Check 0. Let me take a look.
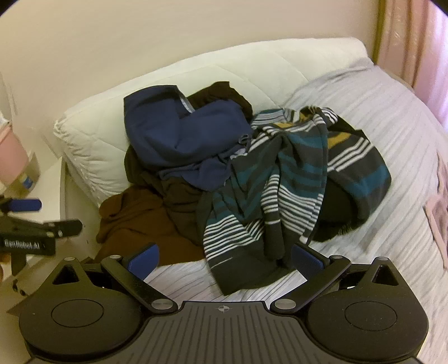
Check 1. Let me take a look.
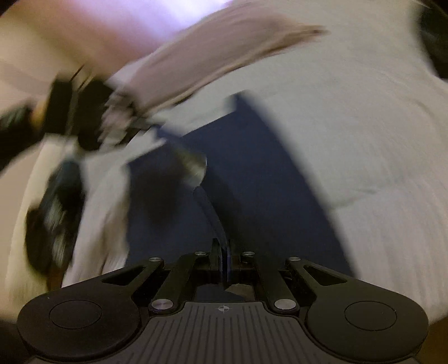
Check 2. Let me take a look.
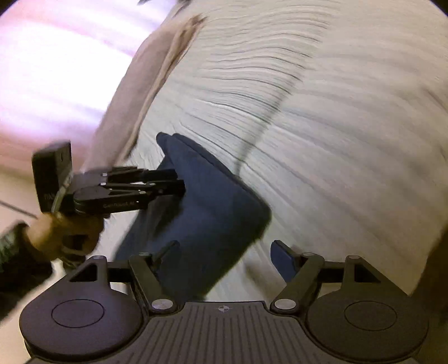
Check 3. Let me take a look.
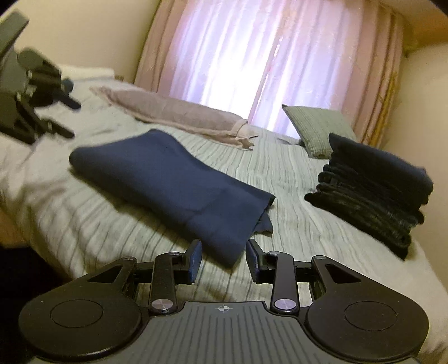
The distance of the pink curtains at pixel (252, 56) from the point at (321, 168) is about 127 centimeters.
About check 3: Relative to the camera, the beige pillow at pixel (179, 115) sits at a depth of 76 centimeters.
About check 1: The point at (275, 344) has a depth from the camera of 4 centimeters.
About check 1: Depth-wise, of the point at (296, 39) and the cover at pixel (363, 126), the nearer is the cover at pixel (363, 126).
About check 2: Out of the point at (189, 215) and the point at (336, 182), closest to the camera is the point at (336, 182).
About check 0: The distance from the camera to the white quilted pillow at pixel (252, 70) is 52 centimeters.
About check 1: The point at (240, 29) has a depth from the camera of 39 centimeters.
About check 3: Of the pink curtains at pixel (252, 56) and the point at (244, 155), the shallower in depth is the point at (244, 155).
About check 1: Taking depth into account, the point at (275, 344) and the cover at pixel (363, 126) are 29 centimeters apart.
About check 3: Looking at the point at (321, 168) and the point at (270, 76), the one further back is the point at (270, 76).
